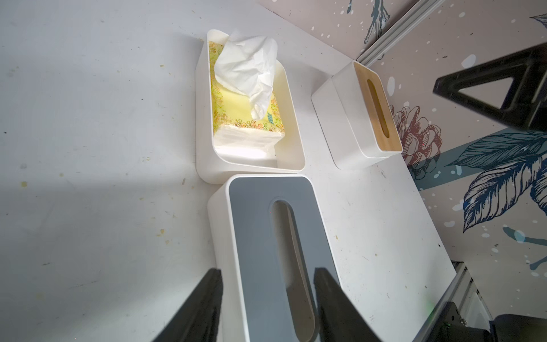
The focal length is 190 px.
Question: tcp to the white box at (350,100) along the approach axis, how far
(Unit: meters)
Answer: 0.314 meters.

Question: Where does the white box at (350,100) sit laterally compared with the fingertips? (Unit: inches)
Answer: 6.0 inches to the right.

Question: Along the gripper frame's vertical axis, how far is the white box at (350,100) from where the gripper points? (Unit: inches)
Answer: 1.2 inches up.

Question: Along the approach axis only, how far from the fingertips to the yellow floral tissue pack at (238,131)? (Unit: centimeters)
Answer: 15.4 centimeters.

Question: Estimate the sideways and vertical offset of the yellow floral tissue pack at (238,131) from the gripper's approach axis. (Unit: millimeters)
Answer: 37 millimeters to the left; 22 millimeters up.

